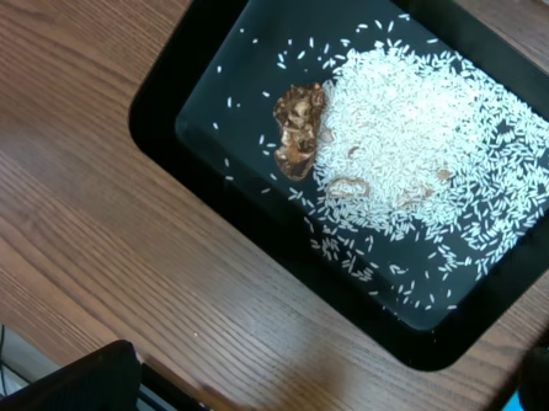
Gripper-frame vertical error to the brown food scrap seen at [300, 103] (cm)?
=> 2.8 up
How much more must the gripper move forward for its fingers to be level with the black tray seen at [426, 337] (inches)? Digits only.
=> 6.0
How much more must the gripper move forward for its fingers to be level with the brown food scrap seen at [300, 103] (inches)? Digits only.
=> 7.5
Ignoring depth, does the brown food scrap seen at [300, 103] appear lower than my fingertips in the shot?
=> no
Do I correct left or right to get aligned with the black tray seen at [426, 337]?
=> right
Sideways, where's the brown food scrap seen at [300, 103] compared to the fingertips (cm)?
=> 1.9 to the left
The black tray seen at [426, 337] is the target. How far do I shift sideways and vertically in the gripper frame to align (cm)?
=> 6.9 to the right; 12.9 down
